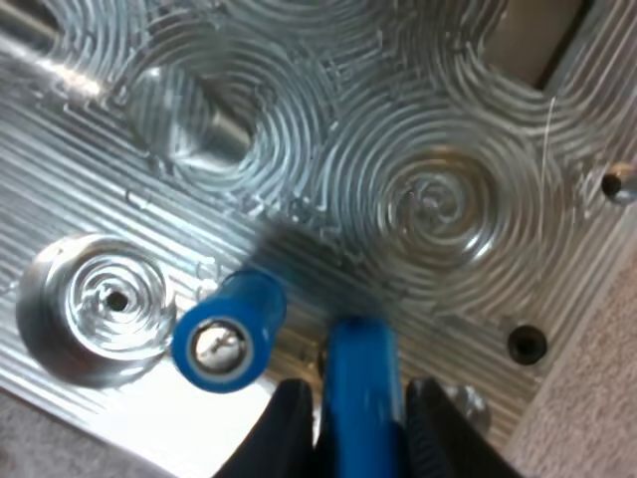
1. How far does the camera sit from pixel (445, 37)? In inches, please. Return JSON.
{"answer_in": 5.9}
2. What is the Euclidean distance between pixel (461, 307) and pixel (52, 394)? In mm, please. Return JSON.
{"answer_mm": 109}
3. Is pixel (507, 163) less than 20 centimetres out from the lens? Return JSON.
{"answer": true}
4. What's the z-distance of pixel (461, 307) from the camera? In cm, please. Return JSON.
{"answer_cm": 15.8}
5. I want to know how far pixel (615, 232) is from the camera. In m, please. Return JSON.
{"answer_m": 0.155}
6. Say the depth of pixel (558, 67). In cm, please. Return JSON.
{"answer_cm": 15.1}
